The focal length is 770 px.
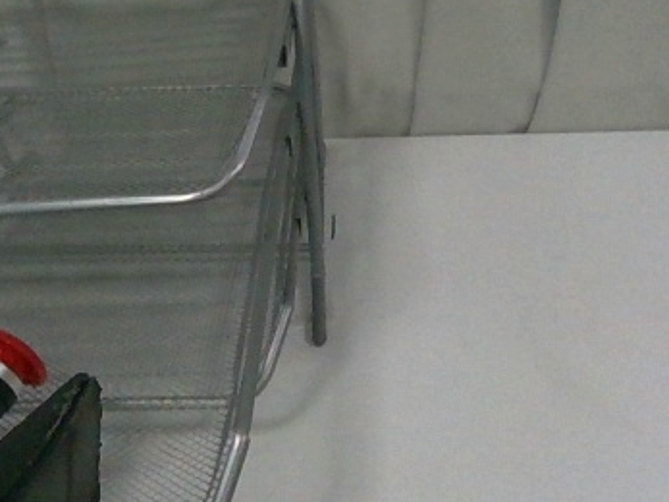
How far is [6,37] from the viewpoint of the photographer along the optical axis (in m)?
0.623

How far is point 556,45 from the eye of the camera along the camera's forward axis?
670 millimetres

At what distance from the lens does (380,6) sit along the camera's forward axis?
25.58 inches

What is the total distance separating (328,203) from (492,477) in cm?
28.6

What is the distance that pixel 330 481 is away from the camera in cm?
41.0

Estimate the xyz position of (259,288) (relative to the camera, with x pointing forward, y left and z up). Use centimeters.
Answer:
(34.6, 3.4, -1.6)

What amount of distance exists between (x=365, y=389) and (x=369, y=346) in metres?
0.037

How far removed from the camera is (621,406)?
0.449 metres

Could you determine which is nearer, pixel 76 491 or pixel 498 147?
pixel 76 491

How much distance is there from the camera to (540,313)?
1.695 feet

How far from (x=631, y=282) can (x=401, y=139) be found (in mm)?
260

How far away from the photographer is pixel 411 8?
2.137 feet

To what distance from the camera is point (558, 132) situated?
72.4 centimetres

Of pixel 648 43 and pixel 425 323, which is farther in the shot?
pixel 648 43

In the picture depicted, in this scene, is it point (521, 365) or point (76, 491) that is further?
point (521, 365)

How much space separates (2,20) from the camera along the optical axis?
0.623 metres

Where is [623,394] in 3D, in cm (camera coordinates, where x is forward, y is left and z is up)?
(45.7, -16.9, -8.4)

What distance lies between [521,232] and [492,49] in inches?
7.11

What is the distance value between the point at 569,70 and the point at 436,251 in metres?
0.239

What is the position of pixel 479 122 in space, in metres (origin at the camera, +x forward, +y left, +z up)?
(0.718, -0.135, 0.121)

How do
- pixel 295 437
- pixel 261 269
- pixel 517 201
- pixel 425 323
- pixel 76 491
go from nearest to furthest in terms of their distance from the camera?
pixel 76 491 → pixel 261 269 → pixel 295 437 → pixel 425 323 → pixel 517 201

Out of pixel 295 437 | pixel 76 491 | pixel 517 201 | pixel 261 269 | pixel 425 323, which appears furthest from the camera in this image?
pixel 517 201

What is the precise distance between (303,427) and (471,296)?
161mm
